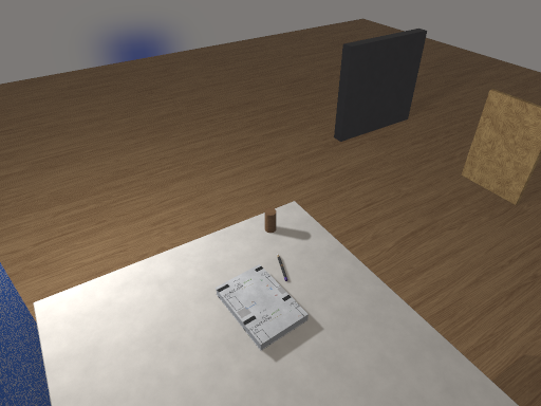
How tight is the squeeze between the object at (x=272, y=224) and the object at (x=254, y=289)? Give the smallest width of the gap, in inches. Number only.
6.2
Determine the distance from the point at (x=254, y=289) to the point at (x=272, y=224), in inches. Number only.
9.8
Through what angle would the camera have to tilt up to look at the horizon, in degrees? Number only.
38
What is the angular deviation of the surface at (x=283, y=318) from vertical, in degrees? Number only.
90
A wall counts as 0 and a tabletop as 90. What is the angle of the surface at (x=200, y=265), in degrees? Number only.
90
